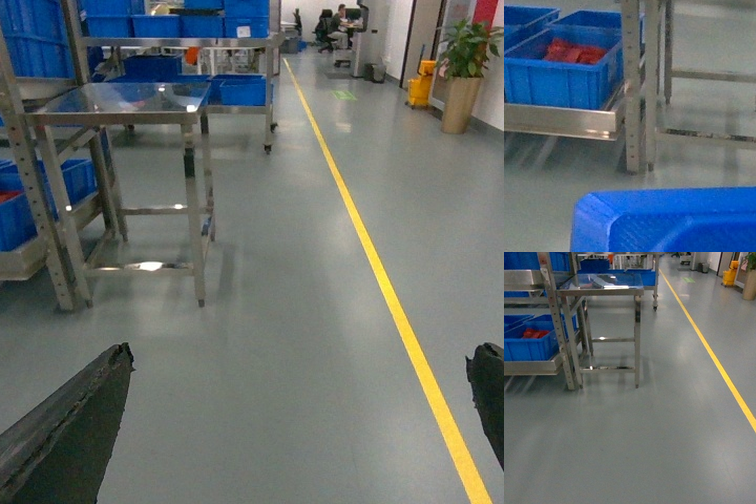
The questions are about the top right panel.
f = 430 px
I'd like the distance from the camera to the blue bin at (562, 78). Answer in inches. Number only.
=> 57
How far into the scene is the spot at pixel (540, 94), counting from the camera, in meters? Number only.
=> 1.49
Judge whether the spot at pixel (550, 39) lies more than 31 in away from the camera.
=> yep
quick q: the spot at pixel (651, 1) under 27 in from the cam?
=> nope
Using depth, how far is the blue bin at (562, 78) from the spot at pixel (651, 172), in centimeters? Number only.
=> 54
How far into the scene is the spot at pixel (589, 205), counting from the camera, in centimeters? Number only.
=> 7
